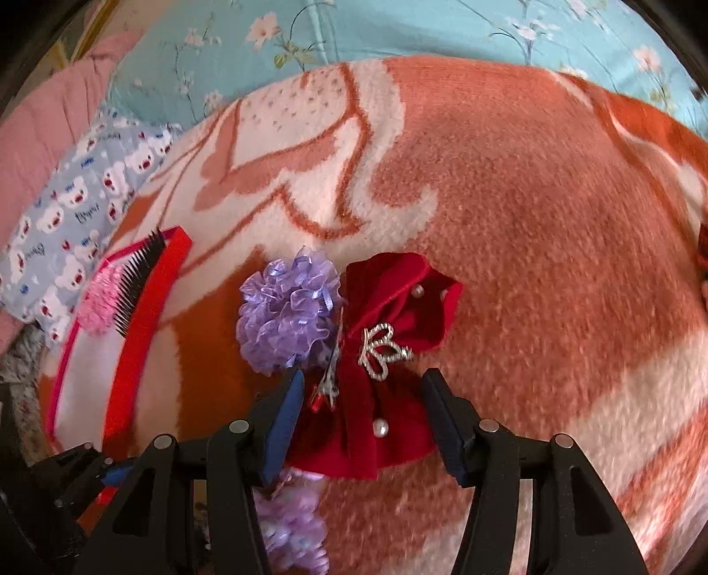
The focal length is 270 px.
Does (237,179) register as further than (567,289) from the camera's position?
Yes

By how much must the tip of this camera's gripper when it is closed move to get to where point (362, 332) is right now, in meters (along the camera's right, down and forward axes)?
(0.000, -0.023, 0.002)

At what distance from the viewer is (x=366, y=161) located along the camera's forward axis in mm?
238

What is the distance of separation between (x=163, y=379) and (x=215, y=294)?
0.09 metres

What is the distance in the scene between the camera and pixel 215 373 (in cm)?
16.9

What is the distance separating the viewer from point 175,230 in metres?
0.23

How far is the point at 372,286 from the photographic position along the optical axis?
0.471ft

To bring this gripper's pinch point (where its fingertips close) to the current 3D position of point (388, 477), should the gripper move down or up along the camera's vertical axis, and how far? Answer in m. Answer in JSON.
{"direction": "down", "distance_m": 0.039}

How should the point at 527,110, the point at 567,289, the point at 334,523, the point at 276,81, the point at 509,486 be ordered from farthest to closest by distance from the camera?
the point at 276,81
the point at 527,110
the point at 567,289
the point at 334,523
the point at 509,486

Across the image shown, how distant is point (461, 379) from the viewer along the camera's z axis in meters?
0.12

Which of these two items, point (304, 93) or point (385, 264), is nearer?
point (385, 264)

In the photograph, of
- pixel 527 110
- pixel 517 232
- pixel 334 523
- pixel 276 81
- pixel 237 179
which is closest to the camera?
pixel 334 523

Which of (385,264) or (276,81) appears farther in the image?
(276,81)

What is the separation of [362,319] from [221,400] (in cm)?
11.4

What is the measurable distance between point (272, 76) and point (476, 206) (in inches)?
15.35

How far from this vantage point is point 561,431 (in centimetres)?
8.3

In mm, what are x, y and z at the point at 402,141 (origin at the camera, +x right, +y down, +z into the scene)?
(41, -157, 230)

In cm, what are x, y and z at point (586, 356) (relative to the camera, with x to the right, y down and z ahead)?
(10.6, 2.5, 9.4)

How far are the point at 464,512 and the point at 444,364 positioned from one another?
0.07m

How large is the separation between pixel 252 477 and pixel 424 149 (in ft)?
0.85

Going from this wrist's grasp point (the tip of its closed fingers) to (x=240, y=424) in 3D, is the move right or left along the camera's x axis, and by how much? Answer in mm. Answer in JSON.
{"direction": "left", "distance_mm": 39}

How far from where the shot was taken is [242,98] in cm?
32.0

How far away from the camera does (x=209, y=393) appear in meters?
0.16

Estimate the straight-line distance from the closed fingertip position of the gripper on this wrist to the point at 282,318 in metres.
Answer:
0.06

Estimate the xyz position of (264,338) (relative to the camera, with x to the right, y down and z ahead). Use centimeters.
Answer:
(-5.3, 1.9, 14.7)

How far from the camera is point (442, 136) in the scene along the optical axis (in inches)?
8.35

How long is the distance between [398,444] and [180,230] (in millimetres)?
277
